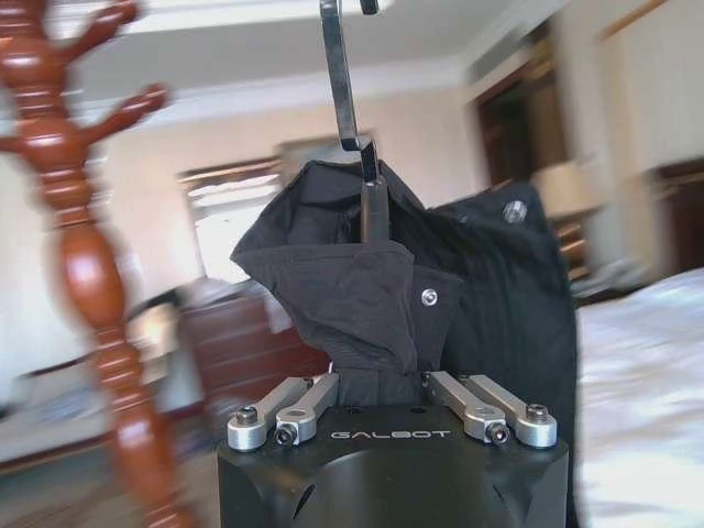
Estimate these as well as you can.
1. Which one is closer to the lens, the spot at 625,80 or the spot at 218,105, in this image?
spot at 625,80
2. Tell me how far into the scene the spot at 647,252 sits, measured from the camera. (Unit: cm) No need to be exact. Leave out the unit.
246
3. depth check: the spot at 471,61 beyond the spot at 640,308? Yes or no?
yes
4. The spot at 112,217 or the spot at 568,141: which one is nearer the camera?
spot at 568,141
5. So how far is the spot at 640,308 from the spot at 625,80 in cm? No need to be exact. Leave out the unit.
141
6. how far apart the spot at 218,105 and the spot at 568,141
(Unit: cm) No need to be exact. Leave out the unit.
264
